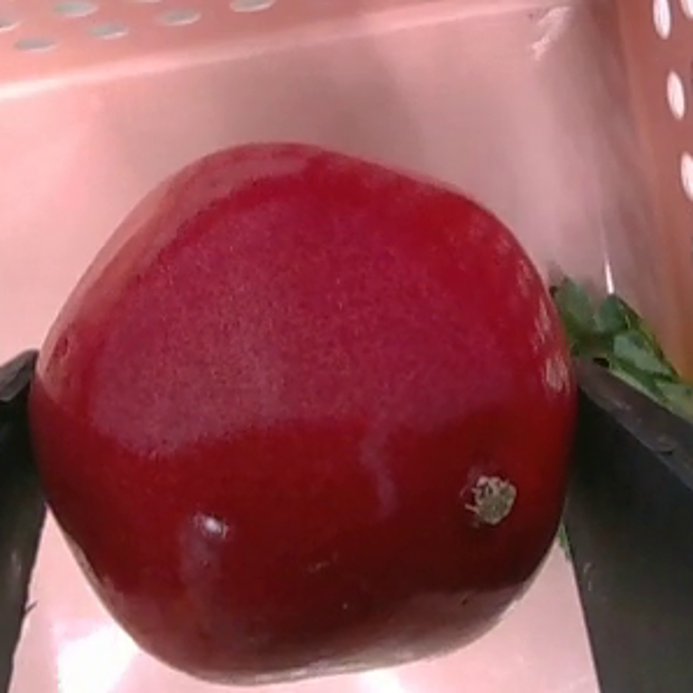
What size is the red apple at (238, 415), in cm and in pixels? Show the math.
Actual span ≈ 6.9 cm
Edge pixels: (36, 444), (568, 370)
Apparent span = √((568 − 36)² + (444 − 370)²) = 537 px
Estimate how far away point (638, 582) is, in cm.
11.3
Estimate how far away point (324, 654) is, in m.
0.106
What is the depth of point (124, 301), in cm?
10.7
